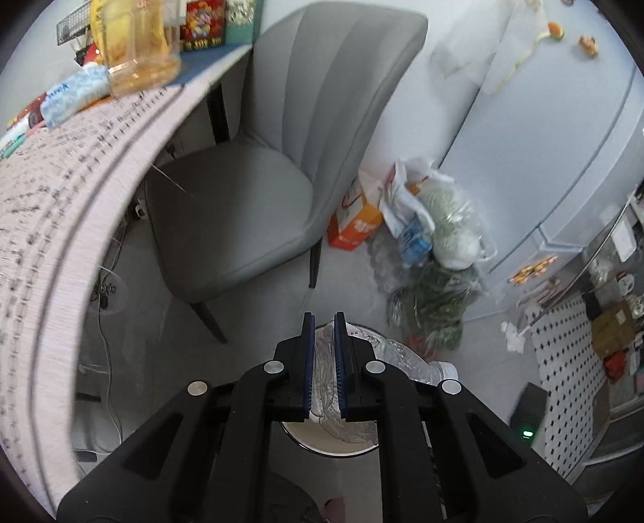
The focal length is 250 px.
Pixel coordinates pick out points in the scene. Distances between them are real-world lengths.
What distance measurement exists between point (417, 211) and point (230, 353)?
75.2 cm

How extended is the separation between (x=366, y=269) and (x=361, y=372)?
3.131 ft

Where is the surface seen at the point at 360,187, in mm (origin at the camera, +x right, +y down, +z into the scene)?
(139, -258, 872)

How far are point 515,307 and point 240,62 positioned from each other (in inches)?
64.95

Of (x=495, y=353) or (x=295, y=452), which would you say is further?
(x=495, y=353)

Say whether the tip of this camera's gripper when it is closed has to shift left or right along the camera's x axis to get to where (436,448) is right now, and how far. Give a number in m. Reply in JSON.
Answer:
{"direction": "right", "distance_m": 0.034}

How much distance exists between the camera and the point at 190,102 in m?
0.194

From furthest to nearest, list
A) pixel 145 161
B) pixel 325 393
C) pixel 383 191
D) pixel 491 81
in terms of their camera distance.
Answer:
pixel 383 191 → pixel 491 81 → pixel 145 161 → pixel 325 393

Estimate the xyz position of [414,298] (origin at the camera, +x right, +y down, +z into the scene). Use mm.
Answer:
(305, 133, 767)

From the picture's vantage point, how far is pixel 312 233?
1.679ft

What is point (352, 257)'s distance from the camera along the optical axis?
1035mm

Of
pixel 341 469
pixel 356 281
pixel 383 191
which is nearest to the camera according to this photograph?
pixel 341 469

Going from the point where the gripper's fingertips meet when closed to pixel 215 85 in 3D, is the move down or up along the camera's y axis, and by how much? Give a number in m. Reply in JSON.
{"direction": "up", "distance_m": 0.261}

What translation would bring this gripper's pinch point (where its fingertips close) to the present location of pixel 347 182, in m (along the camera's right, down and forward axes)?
(0.045, -0.167, 0.292)

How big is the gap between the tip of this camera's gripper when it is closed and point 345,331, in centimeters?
2.8

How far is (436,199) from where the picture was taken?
0.674 meters

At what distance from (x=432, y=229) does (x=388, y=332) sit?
1.382 feet

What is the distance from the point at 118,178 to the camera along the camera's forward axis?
4.89 inches

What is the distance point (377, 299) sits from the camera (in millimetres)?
951

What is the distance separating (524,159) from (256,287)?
0.983 metres

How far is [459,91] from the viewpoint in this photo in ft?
2.023

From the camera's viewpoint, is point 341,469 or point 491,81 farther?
point 341,469

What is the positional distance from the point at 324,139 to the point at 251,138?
28.1 cm

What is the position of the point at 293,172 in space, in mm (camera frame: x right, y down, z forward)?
(-72, -217, 601)

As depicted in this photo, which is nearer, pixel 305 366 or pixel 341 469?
pixel 305 366

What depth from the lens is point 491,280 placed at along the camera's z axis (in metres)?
0.657

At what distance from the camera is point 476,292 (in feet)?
2.104
